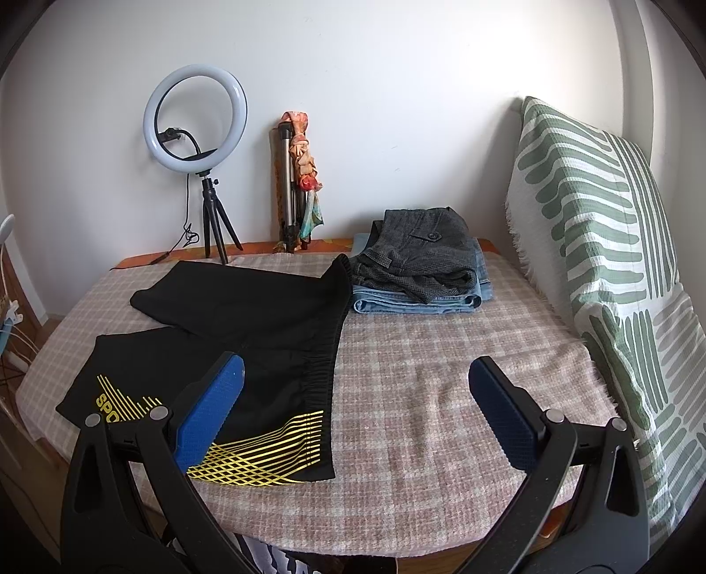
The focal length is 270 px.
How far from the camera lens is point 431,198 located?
1.836 feet

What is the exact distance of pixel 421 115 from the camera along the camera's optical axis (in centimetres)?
45.6

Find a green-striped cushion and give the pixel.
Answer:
(595, 230)

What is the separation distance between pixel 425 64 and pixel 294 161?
33.9cm

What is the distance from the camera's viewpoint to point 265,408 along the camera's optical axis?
10.00 inches

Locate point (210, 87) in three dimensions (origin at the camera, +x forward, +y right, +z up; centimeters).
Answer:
(37.1, -28.5, 40.2)

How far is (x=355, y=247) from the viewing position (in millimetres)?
557

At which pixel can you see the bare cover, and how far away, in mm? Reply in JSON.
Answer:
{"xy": [441, 353], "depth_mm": 325}

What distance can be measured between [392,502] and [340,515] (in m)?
0.046

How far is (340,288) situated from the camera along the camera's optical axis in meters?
0.395

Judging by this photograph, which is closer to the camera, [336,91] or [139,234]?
[336,91]

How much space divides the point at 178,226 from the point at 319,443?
572 millimetres

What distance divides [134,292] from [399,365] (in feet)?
1.745

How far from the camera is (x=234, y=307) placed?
1.270ft

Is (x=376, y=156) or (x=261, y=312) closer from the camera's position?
(x=261, y=312)

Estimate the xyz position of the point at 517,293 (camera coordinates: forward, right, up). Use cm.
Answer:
(43.1, 29.9, -0.7)

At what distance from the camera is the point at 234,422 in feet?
0.775

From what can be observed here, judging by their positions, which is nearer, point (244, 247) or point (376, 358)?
point (376, 358)

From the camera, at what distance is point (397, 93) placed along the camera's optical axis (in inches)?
16.90
